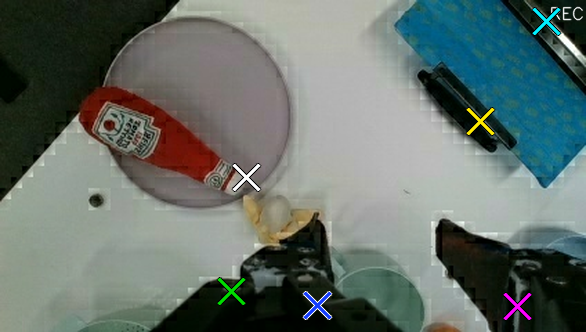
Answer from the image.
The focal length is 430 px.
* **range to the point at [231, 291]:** 4 inches
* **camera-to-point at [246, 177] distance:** 22 inches
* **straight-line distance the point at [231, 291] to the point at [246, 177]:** 18 inches
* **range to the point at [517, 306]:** 5 inches
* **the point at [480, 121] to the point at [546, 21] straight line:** 6 inches
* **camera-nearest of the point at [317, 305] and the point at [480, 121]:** the point at [317, 305]
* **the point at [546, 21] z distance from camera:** 20 inches
